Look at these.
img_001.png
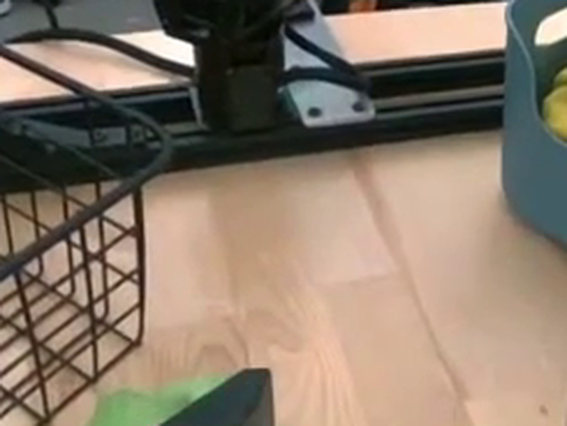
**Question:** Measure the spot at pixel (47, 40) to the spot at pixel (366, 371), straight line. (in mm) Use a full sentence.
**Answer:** The spot at pixel (47, 40) and the spot at pixel (366, 371) sit about 386 mm from each other.

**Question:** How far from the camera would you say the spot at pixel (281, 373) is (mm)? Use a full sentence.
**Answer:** In camera coordinates, the spot at pixel (281, 373) has a depth of 358 mm.

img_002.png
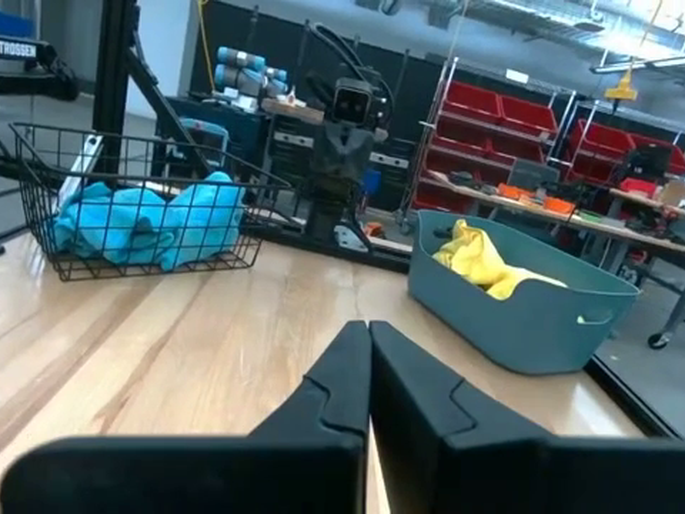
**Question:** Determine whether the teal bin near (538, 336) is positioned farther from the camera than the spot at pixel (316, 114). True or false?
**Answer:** false

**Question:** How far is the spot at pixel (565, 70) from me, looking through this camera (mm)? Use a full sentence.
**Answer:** From the viewpoint of this photo, the spot at pixel (565, 70) is 4535 mm away.

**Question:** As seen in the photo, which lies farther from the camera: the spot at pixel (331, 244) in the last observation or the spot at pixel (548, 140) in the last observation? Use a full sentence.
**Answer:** Looking at the spot at pixel (331, 244) in the last observation and the spot at pixel (548, 140) in the last observation, the one further back is the spot at pixel (548, 140) in the last observation.

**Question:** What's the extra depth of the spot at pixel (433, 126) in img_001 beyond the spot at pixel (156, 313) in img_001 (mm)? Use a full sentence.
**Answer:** Seen from the camera, the spot at pixel (433, 126) in img_001 lies further off than the spot at pixel (156, 313) in img_001 by about 110 mm.

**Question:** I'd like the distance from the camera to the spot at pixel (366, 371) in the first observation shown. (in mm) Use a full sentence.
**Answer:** The camera sees the spot at pixel (366, 371) in the first observation shown at a depth of 357 mm.

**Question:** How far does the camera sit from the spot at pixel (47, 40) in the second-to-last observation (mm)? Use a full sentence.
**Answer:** The image puts the spot at pixel (47, 40) in the second-to-last observation at a depth of 599 mm.

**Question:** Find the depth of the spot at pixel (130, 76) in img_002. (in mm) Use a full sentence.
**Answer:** Along the camera's viewing axis, the spot at pixel (130, 76) in img_002 is 659 mm out.

